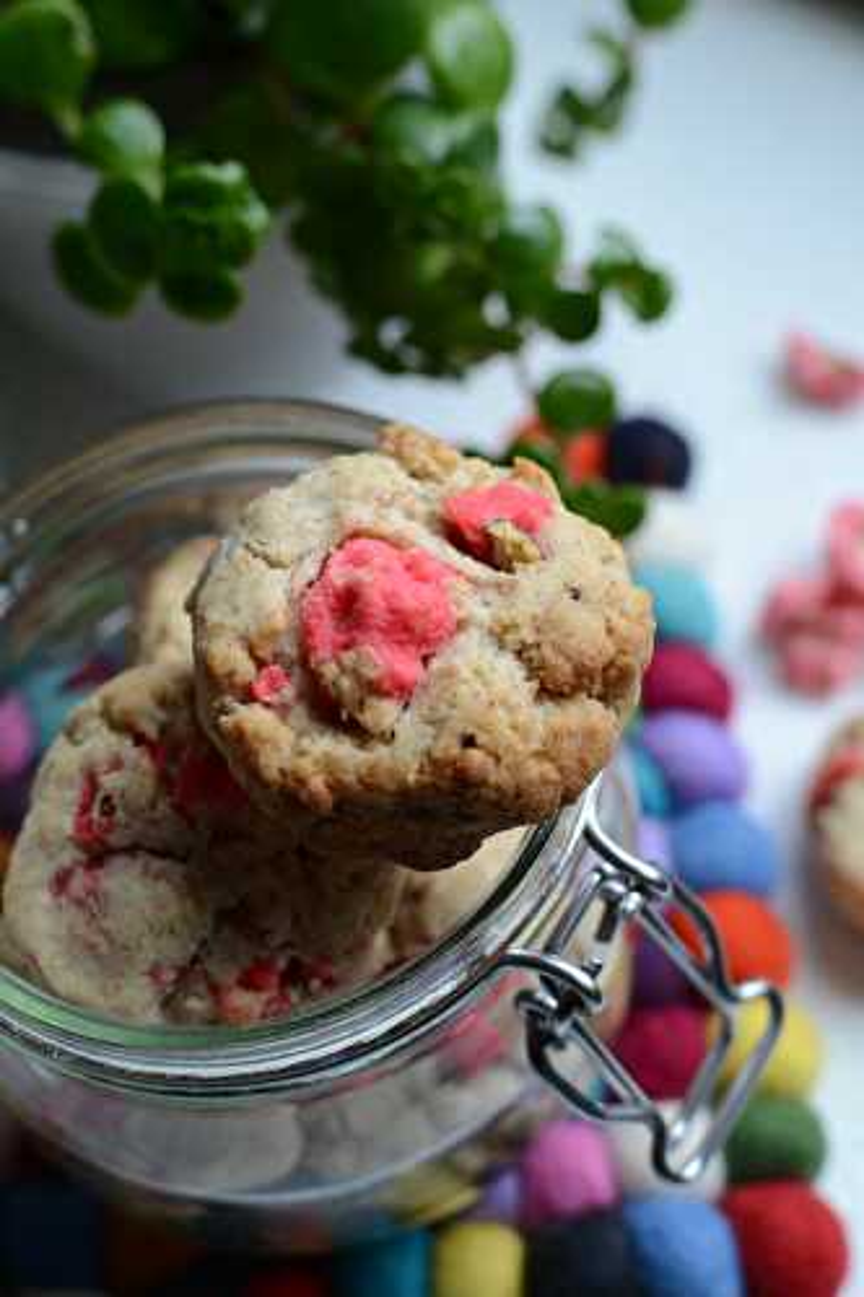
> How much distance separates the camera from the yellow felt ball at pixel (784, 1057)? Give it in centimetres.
47.7 centimetres.
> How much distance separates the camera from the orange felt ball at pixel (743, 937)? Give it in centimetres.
48.1 centimetres.
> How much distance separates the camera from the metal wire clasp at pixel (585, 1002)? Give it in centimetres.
40.5 centimetres.
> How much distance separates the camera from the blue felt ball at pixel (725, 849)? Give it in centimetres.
48.8 centimetres.
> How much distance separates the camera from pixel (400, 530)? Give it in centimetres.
37.6 centimetres.
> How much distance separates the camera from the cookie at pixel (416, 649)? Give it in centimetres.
36.9 centimetres.
